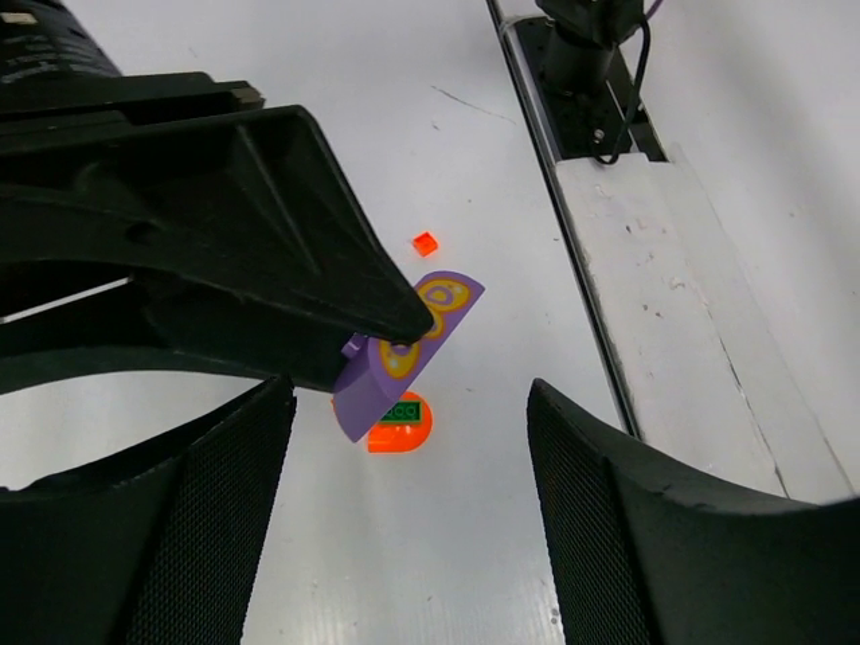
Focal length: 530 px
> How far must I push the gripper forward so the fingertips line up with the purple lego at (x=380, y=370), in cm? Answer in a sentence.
Measured along the approach axis, the fingertips are short of the purple lego at (x=380, y=370) by 0.8 centimetres.
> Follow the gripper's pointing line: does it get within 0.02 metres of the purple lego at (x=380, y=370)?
yep
